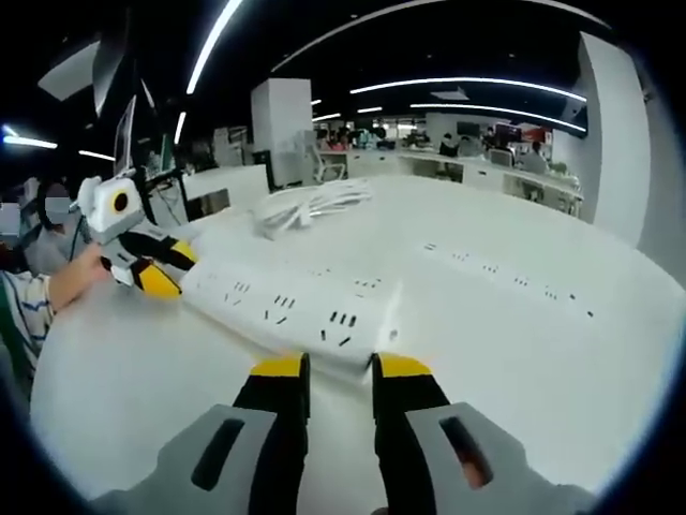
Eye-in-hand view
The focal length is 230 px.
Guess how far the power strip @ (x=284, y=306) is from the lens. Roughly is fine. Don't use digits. sixteen centimetres
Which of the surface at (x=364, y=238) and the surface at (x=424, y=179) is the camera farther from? the surface at (x=424, y=179)
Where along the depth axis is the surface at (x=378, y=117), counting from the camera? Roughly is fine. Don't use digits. four hundred sixty-four centimetres
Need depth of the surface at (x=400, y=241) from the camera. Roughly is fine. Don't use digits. thirty centimetres
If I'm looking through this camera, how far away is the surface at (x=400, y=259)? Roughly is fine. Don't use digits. twenty-six centimetres
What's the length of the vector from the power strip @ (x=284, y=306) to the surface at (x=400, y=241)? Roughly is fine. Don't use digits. nineteen centimetres
